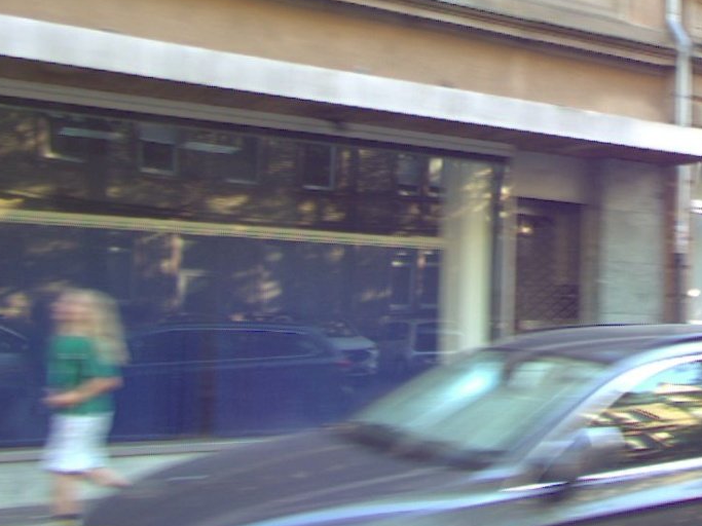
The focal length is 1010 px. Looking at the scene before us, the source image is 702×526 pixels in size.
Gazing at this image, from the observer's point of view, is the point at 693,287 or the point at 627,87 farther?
the point at 693,287

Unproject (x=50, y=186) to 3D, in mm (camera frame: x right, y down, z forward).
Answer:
(-3453, -856, 12858)

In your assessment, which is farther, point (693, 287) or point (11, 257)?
point (693, 287)

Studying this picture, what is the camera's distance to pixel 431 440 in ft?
12.8

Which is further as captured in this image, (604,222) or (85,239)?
(604,222)

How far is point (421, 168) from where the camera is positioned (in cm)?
1363

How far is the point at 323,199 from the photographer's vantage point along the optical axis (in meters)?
15.6

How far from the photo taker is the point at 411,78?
8.18 meters

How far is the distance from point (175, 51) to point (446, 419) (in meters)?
4.23

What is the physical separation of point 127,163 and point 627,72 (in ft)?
21.0

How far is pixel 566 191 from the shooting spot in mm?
10079

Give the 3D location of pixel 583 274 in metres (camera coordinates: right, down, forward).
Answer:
(2.38, 0.11, 10.12)

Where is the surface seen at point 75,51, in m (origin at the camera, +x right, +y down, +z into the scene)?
(-1.78, -1.35, 7.24)

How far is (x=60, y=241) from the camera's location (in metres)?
8.59

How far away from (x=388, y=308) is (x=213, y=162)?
14.2 feet

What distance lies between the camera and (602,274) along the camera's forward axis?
32.5 ft

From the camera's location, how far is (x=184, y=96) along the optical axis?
842cm

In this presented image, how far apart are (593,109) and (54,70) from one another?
4.36 metres

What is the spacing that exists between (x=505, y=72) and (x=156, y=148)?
5169 millimetres

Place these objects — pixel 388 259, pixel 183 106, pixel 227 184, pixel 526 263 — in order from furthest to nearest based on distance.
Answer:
pixel 227 184, pixel 526 263, pixel 388 259, pixel 183 106

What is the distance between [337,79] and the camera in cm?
798

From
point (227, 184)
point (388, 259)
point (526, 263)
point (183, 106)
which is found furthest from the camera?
point (227, 184)

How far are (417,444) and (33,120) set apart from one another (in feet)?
28.0
